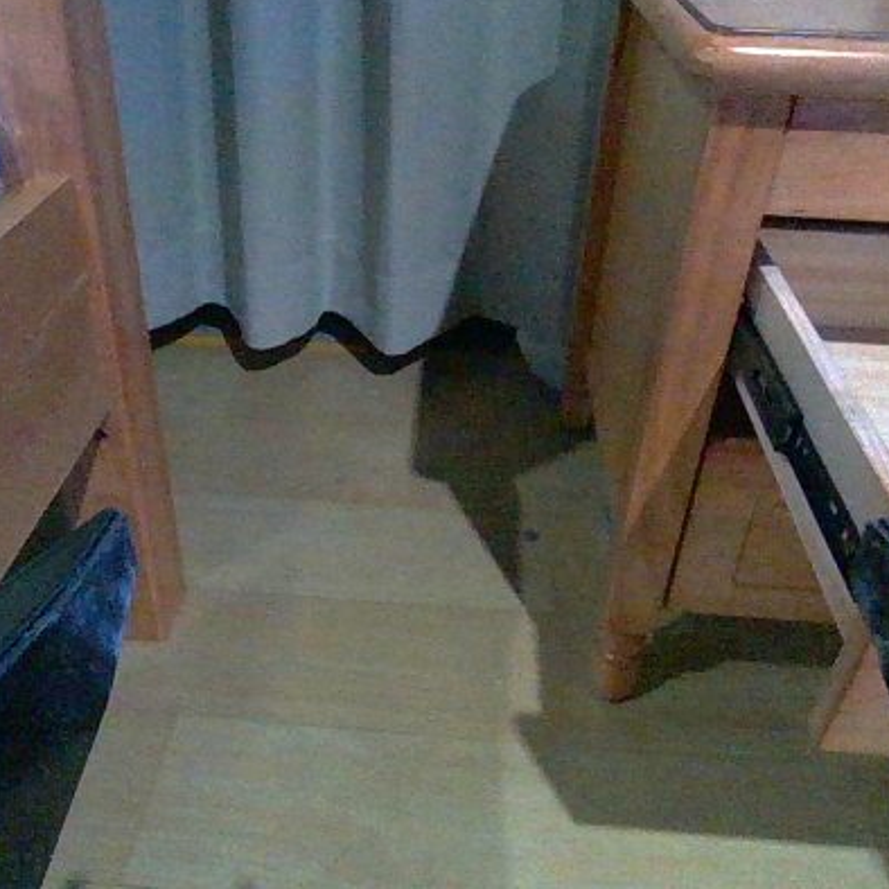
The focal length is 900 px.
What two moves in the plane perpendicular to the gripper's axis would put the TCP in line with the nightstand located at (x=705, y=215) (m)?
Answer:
right by 0.143 m, then down by 0.097 m
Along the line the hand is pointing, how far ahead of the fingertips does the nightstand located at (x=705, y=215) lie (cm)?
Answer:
approximately 35.9 cm
